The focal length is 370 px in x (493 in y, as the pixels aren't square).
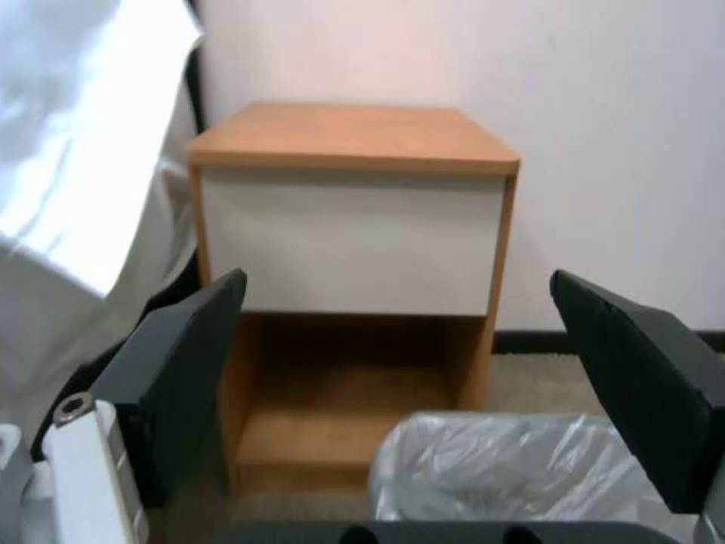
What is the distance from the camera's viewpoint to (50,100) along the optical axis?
17.4cm

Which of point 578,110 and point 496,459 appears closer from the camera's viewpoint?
point 496,459

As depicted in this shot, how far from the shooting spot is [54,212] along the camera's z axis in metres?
0.178

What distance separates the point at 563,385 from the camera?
32.57 inches

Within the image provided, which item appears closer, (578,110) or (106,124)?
(106,124)

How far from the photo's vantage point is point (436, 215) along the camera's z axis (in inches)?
17.37

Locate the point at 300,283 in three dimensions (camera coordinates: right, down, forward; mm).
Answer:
(-79, 11, 472)

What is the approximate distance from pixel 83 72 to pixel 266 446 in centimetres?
53.0

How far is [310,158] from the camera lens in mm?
404

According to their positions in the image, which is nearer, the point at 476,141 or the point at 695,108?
the point at 476,141

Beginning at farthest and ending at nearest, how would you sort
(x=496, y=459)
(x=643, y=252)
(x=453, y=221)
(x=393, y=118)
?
(x=643, y=252) → (x=393, y=118) → (x=453, y=221) → (x=496, y=459)

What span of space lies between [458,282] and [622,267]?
0.559 m

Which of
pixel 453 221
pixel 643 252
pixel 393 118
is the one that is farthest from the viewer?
pixel 643 252

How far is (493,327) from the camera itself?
0.500m

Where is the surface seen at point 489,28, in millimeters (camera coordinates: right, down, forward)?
(232, -334, 668)

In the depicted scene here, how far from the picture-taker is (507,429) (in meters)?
0.321

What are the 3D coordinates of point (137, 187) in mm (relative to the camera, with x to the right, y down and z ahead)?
(-116, -33, 189)

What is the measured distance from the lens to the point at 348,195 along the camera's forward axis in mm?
428

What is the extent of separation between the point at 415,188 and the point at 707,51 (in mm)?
663

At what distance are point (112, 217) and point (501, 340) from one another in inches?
32.79

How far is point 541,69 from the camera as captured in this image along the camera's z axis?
2.255ft

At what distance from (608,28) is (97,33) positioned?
0.792 meters

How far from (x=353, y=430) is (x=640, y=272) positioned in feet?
2.246
